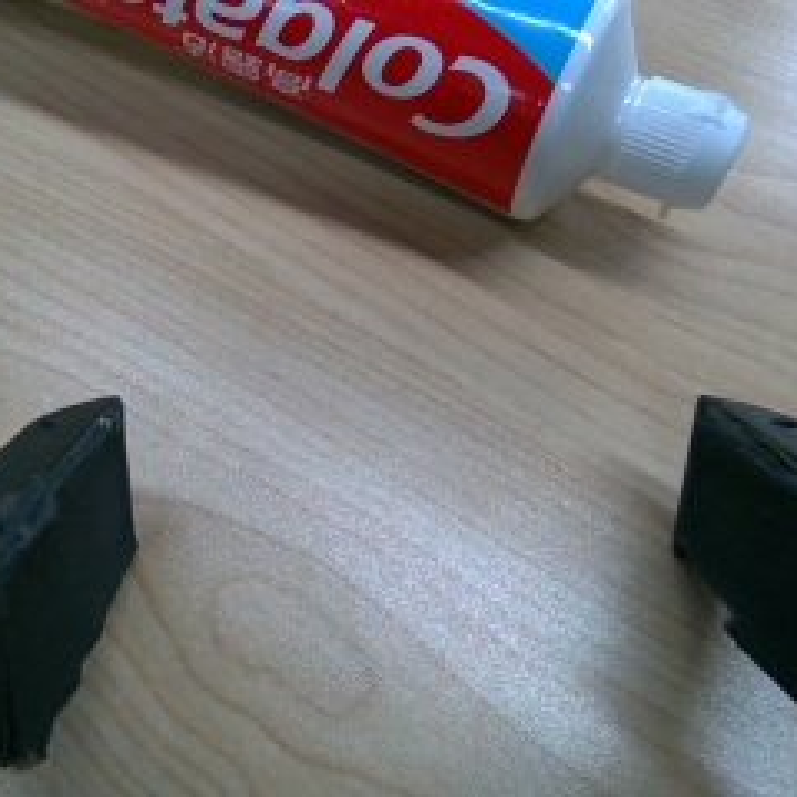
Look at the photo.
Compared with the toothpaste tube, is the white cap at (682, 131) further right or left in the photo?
right
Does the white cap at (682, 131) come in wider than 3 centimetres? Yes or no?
No
